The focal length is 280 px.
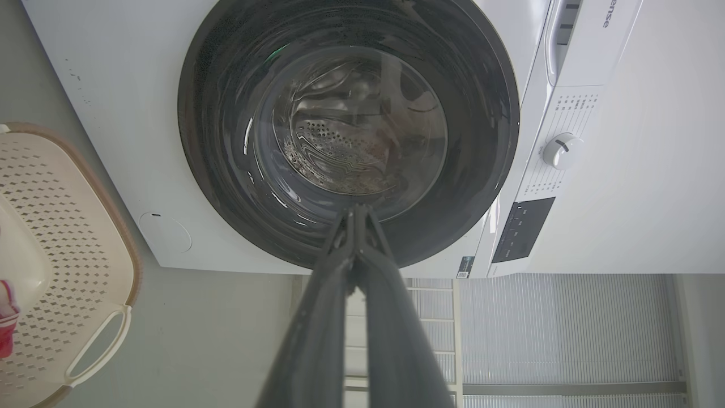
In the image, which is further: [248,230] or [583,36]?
[248,230]

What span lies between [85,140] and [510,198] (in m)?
0.762

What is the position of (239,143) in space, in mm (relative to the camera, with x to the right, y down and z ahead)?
(-189, -83, 437)

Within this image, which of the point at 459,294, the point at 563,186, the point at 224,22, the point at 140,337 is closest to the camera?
the point at 224,22

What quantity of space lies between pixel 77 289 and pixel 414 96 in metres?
0.601

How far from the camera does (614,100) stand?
0.420 metres

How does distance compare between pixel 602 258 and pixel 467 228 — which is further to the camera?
pixel 602 258

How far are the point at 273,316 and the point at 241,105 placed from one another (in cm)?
133.1

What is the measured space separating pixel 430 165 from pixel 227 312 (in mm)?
923

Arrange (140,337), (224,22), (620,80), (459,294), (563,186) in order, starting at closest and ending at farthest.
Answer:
(224,22)
(620,80)
(563,186)
(140,337)
(459,294)

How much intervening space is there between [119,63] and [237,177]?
232mm

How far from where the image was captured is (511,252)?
571 millimetres

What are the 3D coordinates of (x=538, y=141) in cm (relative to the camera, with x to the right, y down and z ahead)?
(28.5, -8.7, 43.6)

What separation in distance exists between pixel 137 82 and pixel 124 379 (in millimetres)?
609

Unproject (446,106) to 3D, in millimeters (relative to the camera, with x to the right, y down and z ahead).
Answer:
(124, -130, 398)

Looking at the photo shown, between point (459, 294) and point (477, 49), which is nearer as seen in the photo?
point (477, 49)

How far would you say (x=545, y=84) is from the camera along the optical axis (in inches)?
15.21

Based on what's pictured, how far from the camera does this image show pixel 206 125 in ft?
1.330

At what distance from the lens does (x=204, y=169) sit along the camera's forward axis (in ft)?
1.446

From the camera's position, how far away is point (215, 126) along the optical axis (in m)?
0.409

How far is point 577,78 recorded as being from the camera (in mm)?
383

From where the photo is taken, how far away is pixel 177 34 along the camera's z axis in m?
0.366

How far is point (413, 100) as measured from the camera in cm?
43.0
